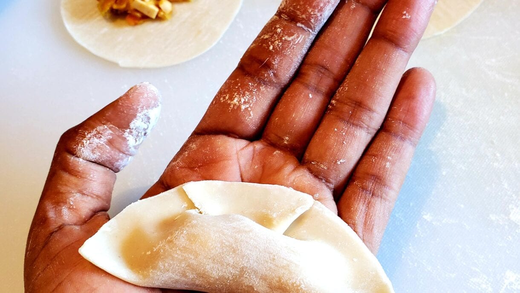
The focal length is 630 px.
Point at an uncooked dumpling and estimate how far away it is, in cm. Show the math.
Pixel: (235, 243)
Opposite edges: (90, 238), (376, 259)
Apparent size = √((376 - 90)² + (259 - 238)²) = 287 px
Actual size ≈ 9.0 cm
Distance from the camera = focal length × actual size / apparent size = 630 × 9.0 / 287 = 19.8 cm
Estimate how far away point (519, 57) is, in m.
0.289
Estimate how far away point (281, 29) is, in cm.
24.1
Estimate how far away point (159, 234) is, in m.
0.201
